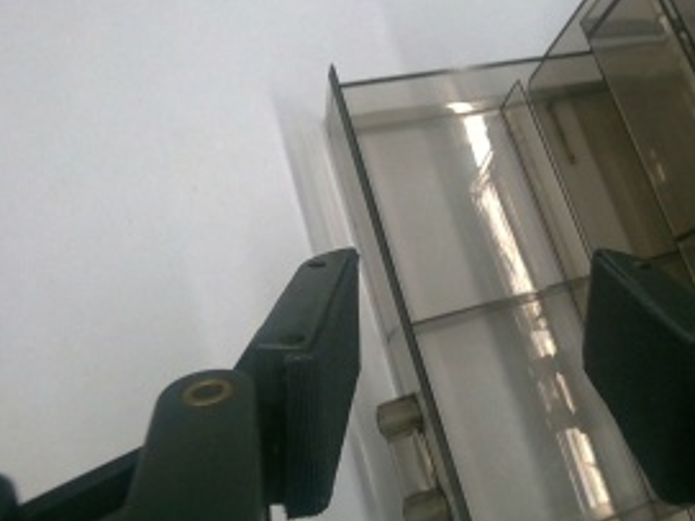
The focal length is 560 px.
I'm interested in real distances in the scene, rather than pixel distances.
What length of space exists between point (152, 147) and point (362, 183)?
70 mm

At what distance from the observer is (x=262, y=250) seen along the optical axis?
0.178m

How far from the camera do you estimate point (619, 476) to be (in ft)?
0.554

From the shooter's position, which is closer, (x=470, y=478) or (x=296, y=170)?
(x=470, y=478)

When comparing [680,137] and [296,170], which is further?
[296,170]

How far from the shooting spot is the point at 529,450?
0.552 feet

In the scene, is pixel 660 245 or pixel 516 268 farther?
pixel 516 268

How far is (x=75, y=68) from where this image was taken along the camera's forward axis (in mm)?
188

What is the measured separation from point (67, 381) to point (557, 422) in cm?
14.3

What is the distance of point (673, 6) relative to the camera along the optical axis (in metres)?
0.139

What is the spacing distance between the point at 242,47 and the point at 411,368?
0.126 meters

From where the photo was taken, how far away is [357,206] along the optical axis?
178mm

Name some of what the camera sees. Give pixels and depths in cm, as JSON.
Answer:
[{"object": "small handle", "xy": [411, 460], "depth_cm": 16.2}]

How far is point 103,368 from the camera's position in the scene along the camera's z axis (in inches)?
6.36

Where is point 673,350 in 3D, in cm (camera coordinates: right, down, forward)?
(4.1, 1.1, 6.6)

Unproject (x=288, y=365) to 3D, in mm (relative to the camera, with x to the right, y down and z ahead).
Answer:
(-7, 13, 68)

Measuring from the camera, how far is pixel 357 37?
207mm

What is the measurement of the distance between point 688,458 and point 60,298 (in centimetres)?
15.9
